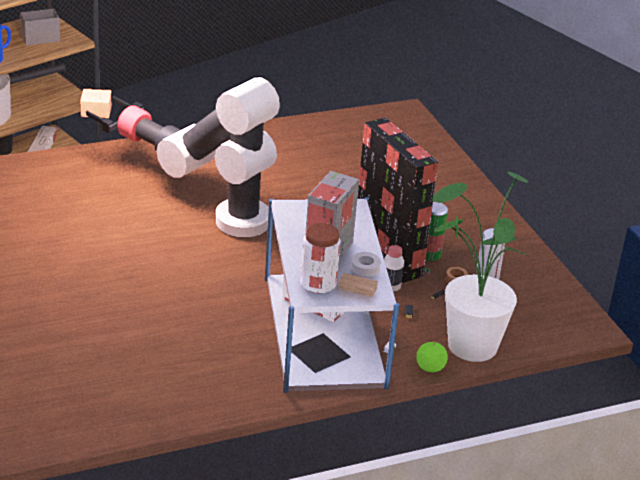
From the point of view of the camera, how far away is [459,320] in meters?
2.931

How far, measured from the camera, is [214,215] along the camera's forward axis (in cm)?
337.9

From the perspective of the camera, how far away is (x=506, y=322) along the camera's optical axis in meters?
2.947

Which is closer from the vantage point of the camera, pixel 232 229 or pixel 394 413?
pixel 232 229

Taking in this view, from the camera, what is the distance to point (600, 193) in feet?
17.531

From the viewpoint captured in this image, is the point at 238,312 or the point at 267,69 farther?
the point at 267,69

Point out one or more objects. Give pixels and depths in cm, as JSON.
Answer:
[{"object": "bottle", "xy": [394, 266], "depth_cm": 313.9}]

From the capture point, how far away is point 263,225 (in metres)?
3.314

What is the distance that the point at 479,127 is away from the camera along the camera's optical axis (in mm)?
5691

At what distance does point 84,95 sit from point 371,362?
1.075 m

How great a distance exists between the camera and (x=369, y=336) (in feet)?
9.899

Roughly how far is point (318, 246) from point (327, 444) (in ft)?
4.927

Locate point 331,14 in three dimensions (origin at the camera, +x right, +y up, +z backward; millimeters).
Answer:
(51, 1001, -6375)

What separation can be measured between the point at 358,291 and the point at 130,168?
941mm

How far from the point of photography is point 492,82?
6.011 meters

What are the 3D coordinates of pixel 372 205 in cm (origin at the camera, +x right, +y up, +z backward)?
(11.8, 7.8, -323.5)

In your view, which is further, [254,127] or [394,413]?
[394,413]

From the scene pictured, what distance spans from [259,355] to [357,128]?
982mm
